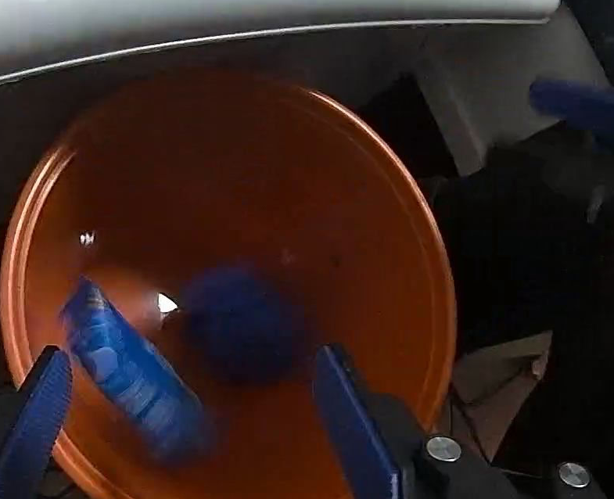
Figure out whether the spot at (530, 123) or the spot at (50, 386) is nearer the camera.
the spot at (50, 386)
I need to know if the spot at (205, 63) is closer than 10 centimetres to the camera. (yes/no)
no
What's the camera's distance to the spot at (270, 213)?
33.2 centimetres
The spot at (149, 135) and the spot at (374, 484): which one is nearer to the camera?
the spot at (374, 484)
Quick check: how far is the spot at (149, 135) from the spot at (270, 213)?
11.6 centimetres
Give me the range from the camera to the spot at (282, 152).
29.0 centimetres
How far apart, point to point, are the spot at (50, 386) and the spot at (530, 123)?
50.2 centimetres
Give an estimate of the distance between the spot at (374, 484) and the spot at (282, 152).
23.6 centimetres
